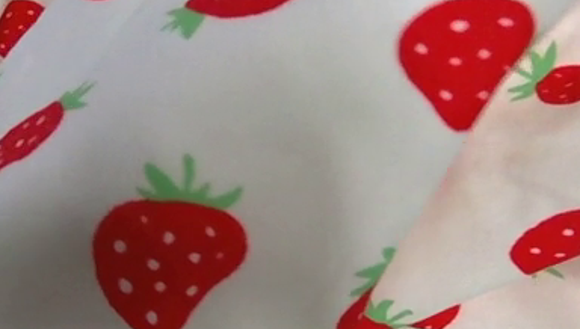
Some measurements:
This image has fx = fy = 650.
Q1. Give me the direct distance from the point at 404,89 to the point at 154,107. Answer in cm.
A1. 2.8 cm.

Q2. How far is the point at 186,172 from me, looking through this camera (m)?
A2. 0.074 m.

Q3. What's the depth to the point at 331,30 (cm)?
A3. 7.5 cm.

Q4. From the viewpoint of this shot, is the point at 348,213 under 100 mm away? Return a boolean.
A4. True

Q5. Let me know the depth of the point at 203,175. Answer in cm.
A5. 7.4 cm.

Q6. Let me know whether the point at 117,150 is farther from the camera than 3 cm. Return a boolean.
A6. True

